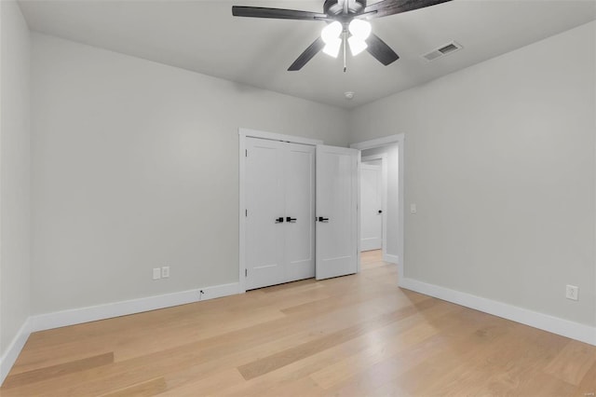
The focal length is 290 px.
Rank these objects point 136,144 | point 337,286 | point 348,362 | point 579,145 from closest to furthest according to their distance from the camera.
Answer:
point 348,362 → point 579,145 → point 136,144 → point 337,286

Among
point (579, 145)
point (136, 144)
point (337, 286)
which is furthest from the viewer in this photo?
point (337, 286)

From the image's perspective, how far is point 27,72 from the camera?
2482 millimetres

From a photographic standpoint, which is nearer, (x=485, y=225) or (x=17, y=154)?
(x=17, y=154)

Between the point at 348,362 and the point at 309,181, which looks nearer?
the point at 348,362

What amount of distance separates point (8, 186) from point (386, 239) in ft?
17.8

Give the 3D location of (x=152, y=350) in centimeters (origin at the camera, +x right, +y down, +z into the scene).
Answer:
(-115, 120, 225)

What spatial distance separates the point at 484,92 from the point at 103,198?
13.5ft

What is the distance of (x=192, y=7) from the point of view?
225cm

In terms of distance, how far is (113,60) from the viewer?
290 centimetres

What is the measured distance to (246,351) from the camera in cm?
224

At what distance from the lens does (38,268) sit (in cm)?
258

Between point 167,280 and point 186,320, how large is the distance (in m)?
0.59

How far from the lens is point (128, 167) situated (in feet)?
9.78

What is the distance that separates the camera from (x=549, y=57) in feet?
8.60

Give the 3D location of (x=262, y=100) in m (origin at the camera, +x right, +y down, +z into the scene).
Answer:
(-0.49, -1.33, 3.86)

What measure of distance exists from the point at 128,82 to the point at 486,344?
4.16 m

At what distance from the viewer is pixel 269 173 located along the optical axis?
3.93 metres

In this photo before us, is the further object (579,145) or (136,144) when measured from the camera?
(136,144)

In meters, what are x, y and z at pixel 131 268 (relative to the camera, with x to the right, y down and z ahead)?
(-1.75, 0.74, 3.00)

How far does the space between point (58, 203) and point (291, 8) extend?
106 inches

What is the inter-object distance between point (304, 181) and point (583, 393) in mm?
3345

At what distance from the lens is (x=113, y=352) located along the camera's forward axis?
7.29 feet
